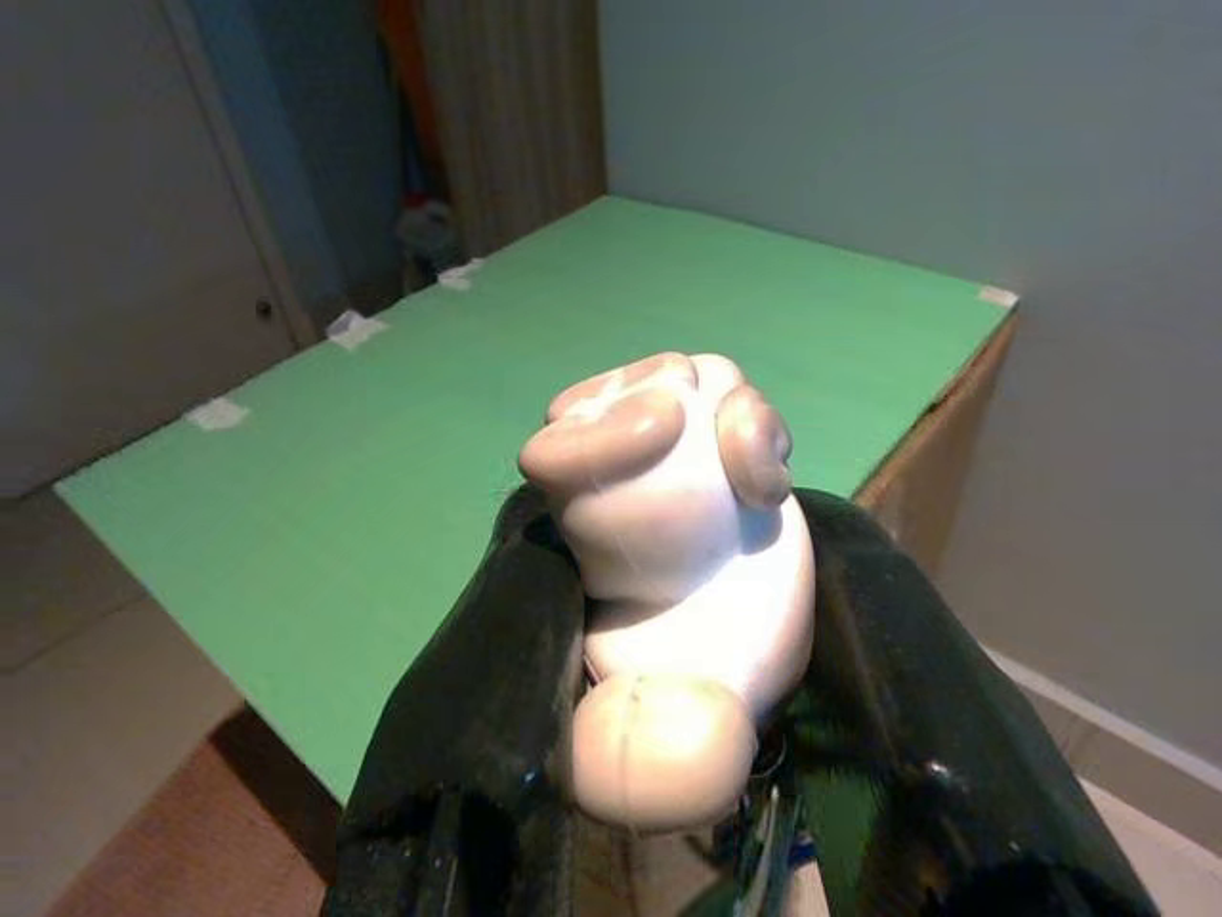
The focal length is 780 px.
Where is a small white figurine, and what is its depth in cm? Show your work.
Position in the image: (659, 457)
Edges: (641, 359), (717, 819)
Span in the image = sqrt((717 - 641)^2 + (819 - 359)^2) = 466 px
Physical span: about 4.3 cm
Depth = focal length * physical span / span in the image = 780 * 4.3 / 466 = 7.2 cm
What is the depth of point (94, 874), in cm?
83.4
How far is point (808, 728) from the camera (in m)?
0.073
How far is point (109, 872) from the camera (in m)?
0.834
